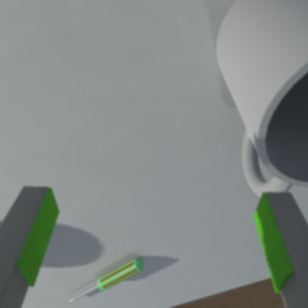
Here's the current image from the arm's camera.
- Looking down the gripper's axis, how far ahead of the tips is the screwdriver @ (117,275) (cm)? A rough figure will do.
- About 9 cm along the axis.
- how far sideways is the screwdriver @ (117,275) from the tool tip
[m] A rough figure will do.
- It's 0.05 m to the left.
